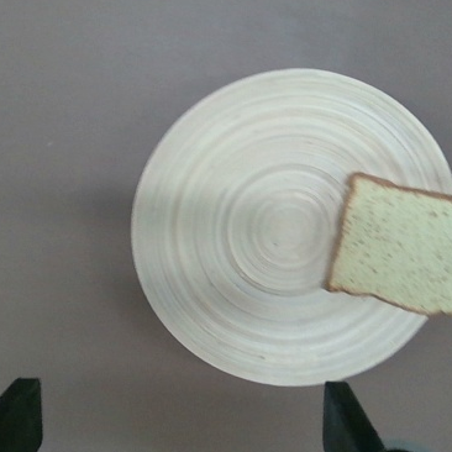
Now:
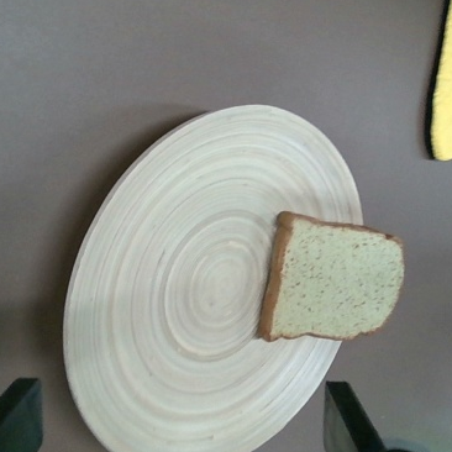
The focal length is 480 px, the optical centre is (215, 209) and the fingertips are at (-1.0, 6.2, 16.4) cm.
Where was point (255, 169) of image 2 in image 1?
[317, 129]
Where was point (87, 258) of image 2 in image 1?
[146, 178]
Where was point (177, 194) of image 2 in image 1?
[233, 143]
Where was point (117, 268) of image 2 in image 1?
[179, 193]
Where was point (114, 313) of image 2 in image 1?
[177, 226]
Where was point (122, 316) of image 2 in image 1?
[185, 231]
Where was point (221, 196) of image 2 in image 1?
[283, 150]
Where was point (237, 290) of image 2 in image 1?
[304, 239]
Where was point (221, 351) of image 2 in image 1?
[284, 289]
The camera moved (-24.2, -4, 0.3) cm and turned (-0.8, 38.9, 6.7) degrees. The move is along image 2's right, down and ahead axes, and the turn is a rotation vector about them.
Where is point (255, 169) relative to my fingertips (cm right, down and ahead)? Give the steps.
Match in image 1: (317, 129)
Lens distortion: small
With the camera's turn undone = (317, 129) rotated by (0.8, -38.9, -6.7) degrees = (-40, 122)
Parallax in x = -40 - 255 = -295 px
Pixels from centre = -40 - 215 = -255 px
Depth = (focal length * move right - pixels from centre * move ahead) / parallax = (480 * (-24.2) - (-255) * 0.3) / (-295) = (-11616 - (-76.5)) / (-295) = -11539.5 / (-295) = 39.1 cm
Right of the camera = (x - centre x) * depth / focal length = (255 - 215) * 39.1 / 480 = 3.3 cm
Down from the camera = (y - centre y) * depth / focal length = (169 - 209) * 39.1 / 480 = -3.3 cm
From the fingertips = (right, down, depth) - fingertips = (3.3, -3.3, 39.1) - (-1.0, 6.2, 16.4) = (4.3, -9.5, 22.7) cm
Between the fingers? no
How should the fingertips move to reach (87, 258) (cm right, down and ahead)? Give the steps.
Match in image 1: (146, 178)
Lens distortion: small
With the camera's turn undone = (146, 178) rotated by (0.8, -38.9, -6.7) degrees = (-307, 193)
Parallax in x = -307 - 87 = -394 px
Pixels from centre = -307 - 215 = -522 px
Depth = (focal length * move right - pixels from centre * move ahead) / parallax = (480 * (-24.2) - (-522) * 0.3) / (-394) = (-11616 - (-156.6)) / (-394) = -11459.4 / (-394) = 29.1 cm
Right of the camera = (x - centre x) * depth / focal length = (87 - 215) * 29.1 / 480 = -7.8 cm
Down from the camera = (y - centre y) * depth / focal length = (258 - 209) * 29.1 / 480 = 3.0 cm
From the fingertips = (right, down, depth) - fingertips = (-7.8, 3.0, 29.1) - (-1.0, 6.2, 16.4) = (-6.8, -3.2, 12.7) cm
Between the fingers? no
